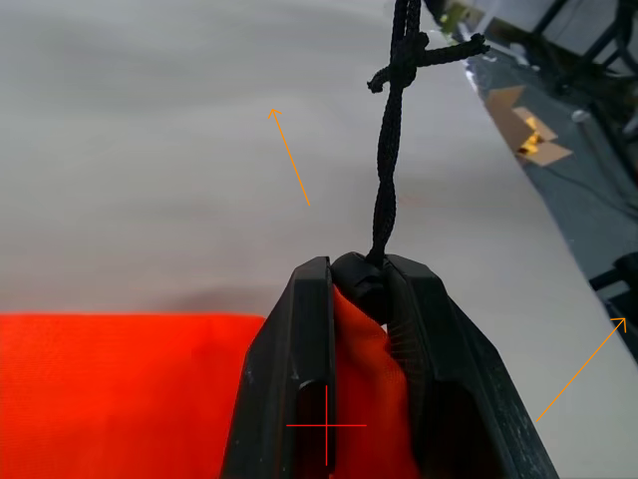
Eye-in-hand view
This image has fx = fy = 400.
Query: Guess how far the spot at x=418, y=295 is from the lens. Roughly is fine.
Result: It's roughly 0.08 m from the lens.
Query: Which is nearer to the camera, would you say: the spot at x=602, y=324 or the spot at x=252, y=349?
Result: Going with the spot at x=252, y=349.
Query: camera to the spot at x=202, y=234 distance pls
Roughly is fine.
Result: Maybe 0.14 m.
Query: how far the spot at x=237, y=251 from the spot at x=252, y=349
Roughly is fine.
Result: Best guess: 0.07 m.
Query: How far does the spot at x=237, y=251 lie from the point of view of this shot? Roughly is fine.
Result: It's about 0.14 m away.
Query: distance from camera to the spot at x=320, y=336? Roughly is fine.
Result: That's 0.07 m.
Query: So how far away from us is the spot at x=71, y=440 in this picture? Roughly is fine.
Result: That's 0.09 m.
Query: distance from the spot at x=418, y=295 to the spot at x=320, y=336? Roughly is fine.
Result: approx 0.02 m
